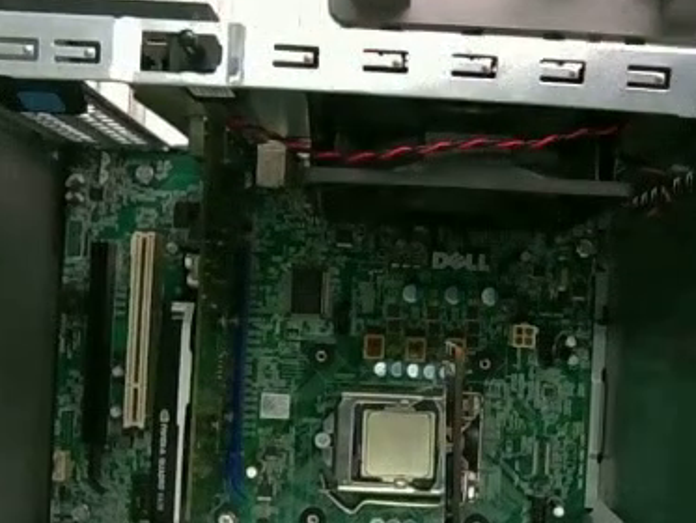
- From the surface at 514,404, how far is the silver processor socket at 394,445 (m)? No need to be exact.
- 0.06m.
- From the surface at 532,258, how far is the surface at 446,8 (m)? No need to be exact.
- 0.13m.
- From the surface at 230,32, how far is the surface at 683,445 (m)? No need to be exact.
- 0.19m.
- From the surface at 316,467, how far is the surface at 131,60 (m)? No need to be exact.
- 0.21m.
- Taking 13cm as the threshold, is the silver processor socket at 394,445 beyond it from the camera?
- Yes.
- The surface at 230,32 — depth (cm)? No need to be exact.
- 19cm.
